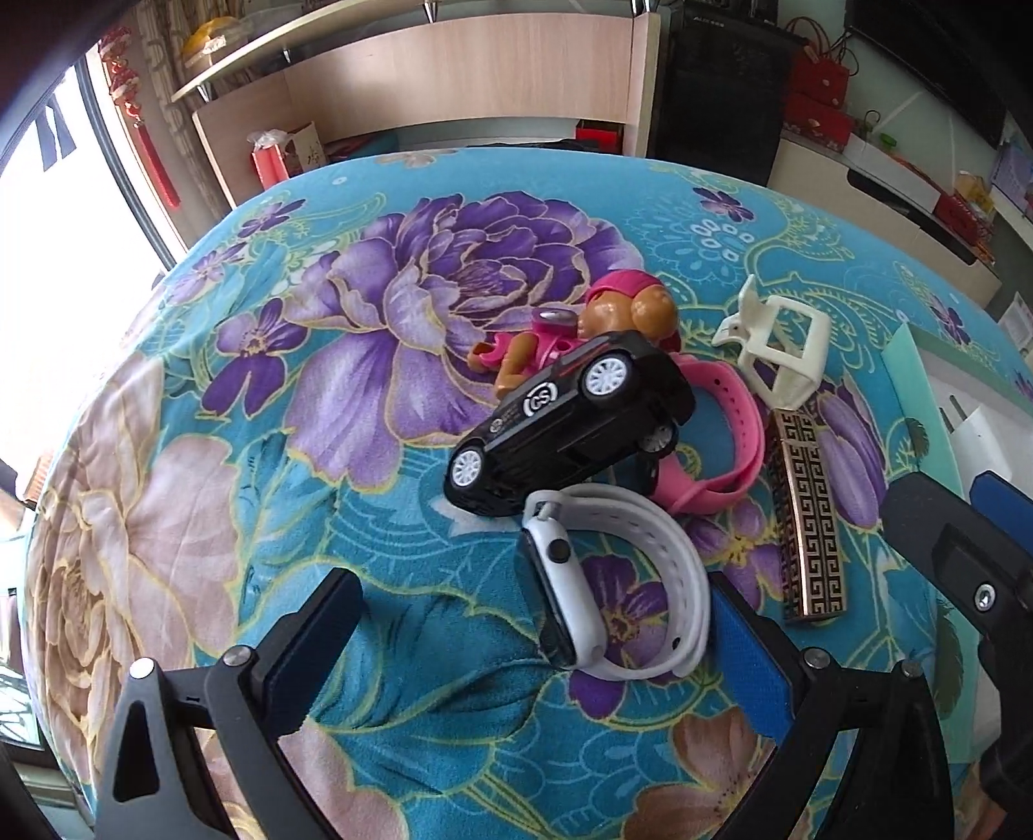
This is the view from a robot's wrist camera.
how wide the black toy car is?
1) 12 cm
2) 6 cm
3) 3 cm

3

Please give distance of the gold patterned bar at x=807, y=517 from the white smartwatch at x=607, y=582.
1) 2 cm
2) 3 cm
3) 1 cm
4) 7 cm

4

